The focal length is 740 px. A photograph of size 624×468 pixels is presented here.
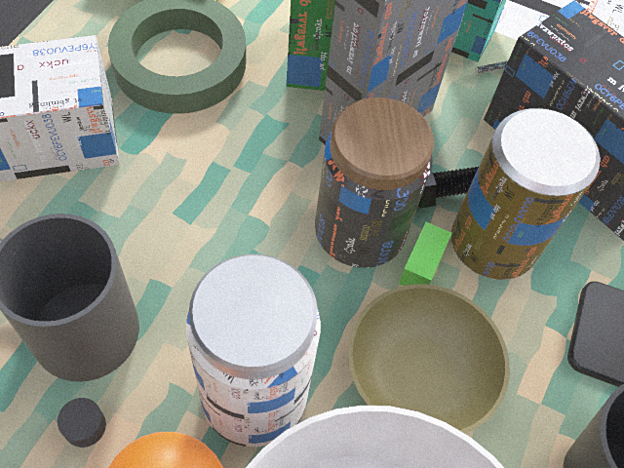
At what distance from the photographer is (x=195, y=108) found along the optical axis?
0.606 metres

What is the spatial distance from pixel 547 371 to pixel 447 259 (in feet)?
0.345

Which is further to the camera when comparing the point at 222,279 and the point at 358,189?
the point at 358,189

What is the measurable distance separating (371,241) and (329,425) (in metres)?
0.144

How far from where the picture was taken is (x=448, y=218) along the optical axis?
1.883 feet

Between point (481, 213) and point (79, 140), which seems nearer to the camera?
point (481, 213)

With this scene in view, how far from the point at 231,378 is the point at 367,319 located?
0.155 metres

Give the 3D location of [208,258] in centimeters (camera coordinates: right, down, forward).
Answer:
(-7.6, 1.8, 54.3)

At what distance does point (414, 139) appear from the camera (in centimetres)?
46.1

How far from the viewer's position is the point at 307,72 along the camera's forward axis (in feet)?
2.004

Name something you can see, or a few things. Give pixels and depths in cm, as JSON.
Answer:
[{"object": "box", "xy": [613, 108], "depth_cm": 51.3}, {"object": "block", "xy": [425, 255], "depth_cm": 52.8}, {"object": "mug", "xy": [59, 287], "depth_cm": 51.2}, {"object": "can", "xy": [523, 192], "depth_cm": 45.3}]

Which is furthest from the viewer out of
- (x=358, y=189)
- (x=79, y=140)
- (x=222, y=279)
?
(x=79, y=140)

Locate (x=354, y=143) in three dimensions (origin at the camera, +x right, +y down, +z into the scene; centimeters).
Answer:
(2.6, -5.5, 45.7)

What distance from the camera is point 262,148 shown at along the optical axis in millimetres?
596

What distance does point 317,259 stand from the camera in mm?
549

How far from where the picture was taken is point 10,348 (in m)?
0.499

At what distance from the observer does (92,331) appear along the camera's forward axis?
0.435 meters

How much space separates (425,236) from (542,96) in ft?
0.453
